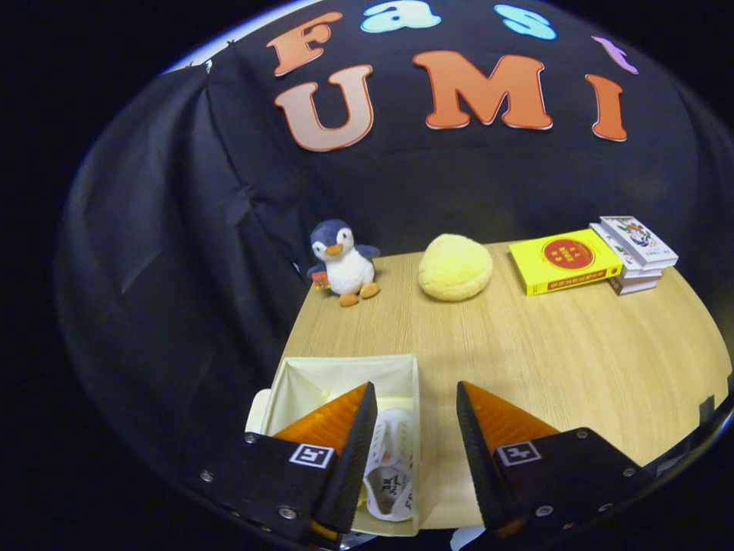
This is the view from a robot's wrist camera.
Operator: Distance of the spot at (x=362, y=195) relative to the light wood-grain table at (x=552, y=352)? Use a full sentence.
Robot: A straight line from the light wood-grain table at (x=552, y=352) to the spot at (x=362, y=195) would be 69.6 cm long.
Operator: Distance of the yellow book at (x=564, y=260) relative to the round yellow cushion at (x=455, y=266)? Use a full sentence.
Robot: A straight line from the round yellow cushion at (x=455, y=266) to the yellow book at (x=564, y=260) would be 27.4 cm long.
Operator: Distance of the plush penguin at (x=342, y=262) relative to the spot at (x=430, y=324)? Use a full sentence.
Robot: A straight line from the spot at (x=430, y=324) to the plush penguin at (x=342, y=262) would be 25.0 cm long.
Operator: Distance of the open cream fabric storage box at (x=345, y=383) relative to the spot at (x=368, y=366)? Use a full sentence.
Robot: A straight line from the spot at (x=368, y=366) to the open cream fabric storage box at (x=345, y=383) would be 7.6 cm long.
Operator: Distance of the spot at (x=485, y=281) relative to the spot at (x=262, y=154)? Use a full sentence.
Robot: A straight line from the spot at (x=262, y=154) to the spot at (x=485, y=281) would be 82.1 cm long.
Operator: Distance of the spot at (x=563, y=328) relative to the spot at (x=361, y=210)? Use a full sentence.
Robot: A straight line from the spot at (x=361, y=210) to the spot at (x=563, y=328) would be 67.8 cm long.
